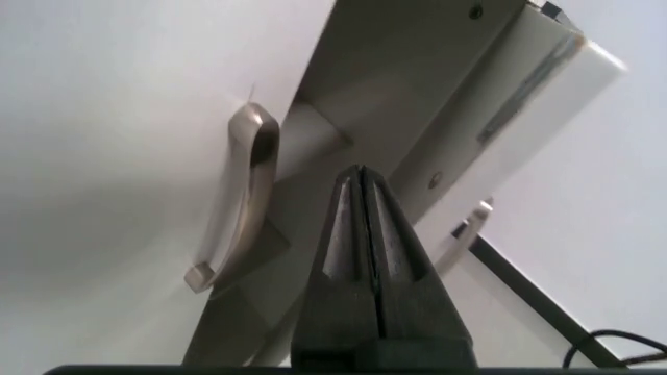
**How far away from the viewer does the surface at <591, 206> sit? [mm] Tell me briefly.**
The camera sees the surface at <591, 206> at a depth of 983 mm.

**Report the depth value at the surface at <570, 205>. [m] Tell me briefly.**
From where the picture was taken, the surface at <570, 205> is about 1.014 m away.

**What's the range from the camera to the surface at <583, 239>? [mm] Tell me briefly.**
The distance between the lens and the surface at <583, 239> is 1007 mm.

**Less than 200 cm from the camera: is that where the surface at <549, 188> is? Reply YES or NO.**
YES

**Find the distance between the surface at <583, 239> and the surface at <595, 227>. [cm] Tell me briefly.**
The surface at <595, 227> lies at a distance from the surface at <583, 239> of about 4.8 cm.

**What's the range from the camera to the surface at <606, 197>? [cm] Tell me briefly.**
In this image, the depth of the surface at <606, 197> is roughly 95.4 cm.

